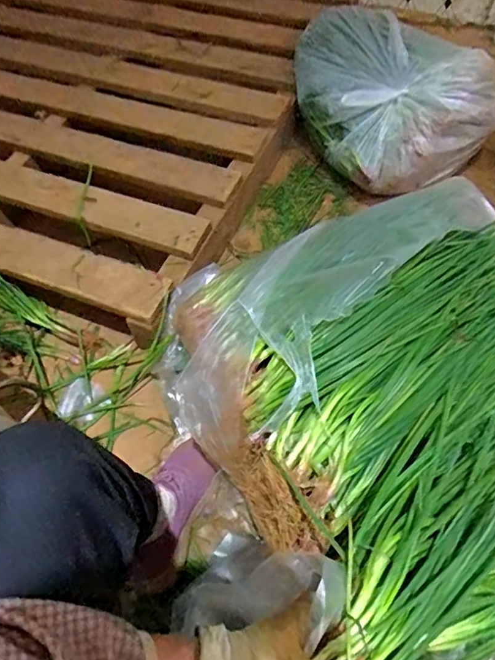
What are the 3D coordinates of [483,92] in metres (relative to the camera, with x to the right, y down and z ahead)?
(0.449, -0.451, 0.920)

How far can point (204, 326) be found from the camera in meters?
0.662

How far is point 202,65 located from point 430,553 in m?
1.174

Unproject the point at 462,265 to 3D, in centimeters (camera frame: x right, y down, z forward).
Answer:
(26.1, -7.8, 58.3)

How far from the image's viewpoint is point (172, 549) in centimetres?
65.6

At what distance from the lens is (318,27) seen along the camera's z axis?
104.6 centimetres

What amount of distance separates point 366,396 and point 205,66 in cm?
100.6

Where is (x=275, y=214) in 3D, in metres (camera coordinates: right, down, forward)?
(0.061, -0.249, 1.033)

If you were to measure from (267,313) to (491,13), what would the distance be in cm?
129.2

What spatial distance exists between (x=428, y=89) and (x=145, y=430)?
816 mm

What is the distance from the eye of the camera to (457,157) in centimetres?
98.9

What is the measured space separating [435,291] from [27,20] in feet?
3.987

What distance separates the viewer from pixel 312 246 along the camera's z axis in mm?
641

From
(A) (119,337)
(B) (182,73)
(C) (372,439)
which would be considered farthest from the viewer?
(B) (182,73)

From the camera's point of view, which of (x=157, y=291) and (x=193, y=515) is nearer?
(x=193, y=515)

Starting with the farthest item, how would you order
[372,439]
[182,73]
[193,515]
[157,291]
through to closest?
1. [182,73]
2. [157,291]
3. [193,515]
4. [372,439]

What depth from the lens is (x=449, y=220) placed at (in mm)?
631

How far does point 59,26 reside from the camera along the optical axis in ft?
3.953

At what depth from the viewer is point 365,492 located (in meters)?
0.543

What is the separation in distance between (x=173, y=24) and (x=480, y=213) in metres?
0.940

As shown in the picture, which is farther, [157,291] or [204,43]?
[204,43]

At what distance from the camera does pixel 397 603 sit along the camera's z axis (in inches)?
14.90

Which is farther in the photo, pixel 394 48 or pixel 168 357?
pixel 394 48
